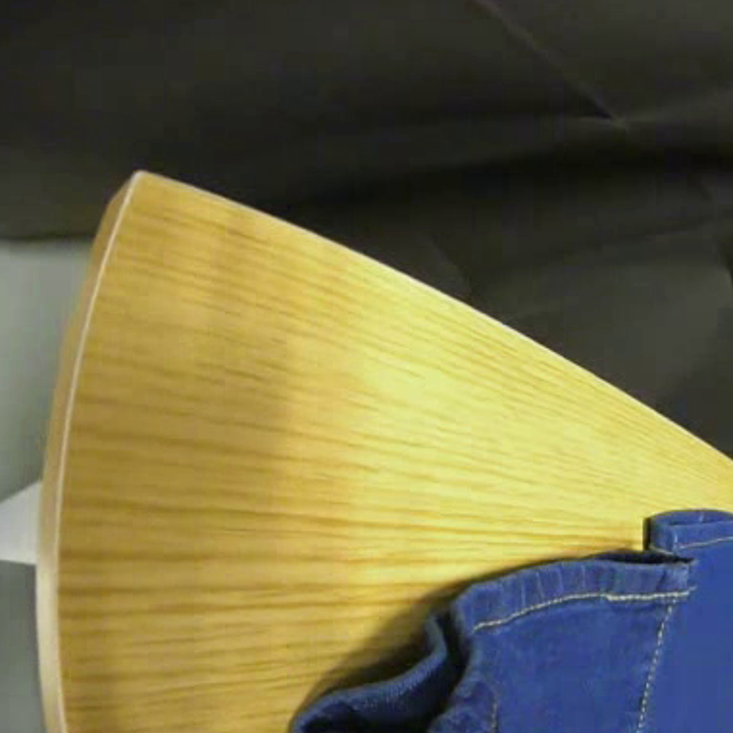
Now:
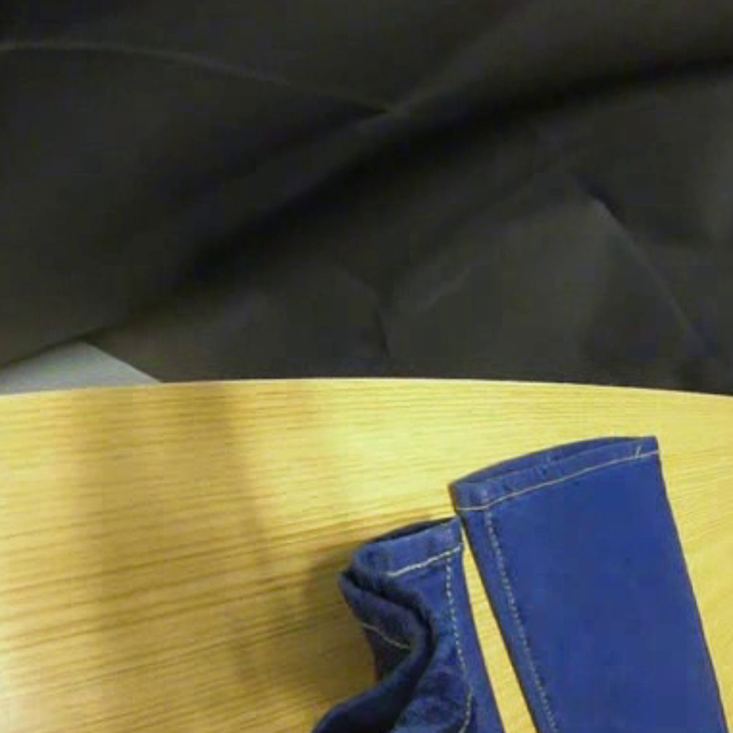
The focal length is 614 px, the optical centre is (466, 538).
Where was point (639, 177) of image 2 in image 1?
out of view
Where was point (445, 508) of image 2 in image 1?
[614, 543]
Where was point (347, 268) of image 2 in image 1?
[449, 256]
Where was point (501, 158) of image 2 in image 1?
[658, 202]
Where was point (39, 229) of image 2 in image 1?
[197, 103]
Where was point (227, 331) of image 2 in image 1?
hidden
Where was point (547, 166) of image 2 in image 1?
[696, 224]
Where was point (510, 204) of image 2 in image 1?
[642, 248]
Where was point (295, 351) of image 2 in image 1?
hidden
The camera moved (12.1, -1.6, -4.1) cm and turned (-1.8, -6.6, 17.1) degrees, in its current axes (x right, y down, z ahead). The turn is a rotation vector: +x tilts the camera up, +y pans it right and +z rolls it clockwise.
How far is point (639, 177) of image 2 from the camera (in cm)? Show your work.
In image 1: out of view, so can't triangulate
Depth ≈ 66.6 cm
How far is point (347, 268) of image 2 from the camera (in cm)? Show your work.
In image 1: (449, 256)
Lens distortion: too large to triangulate
Depth ≈ 95.0 cm
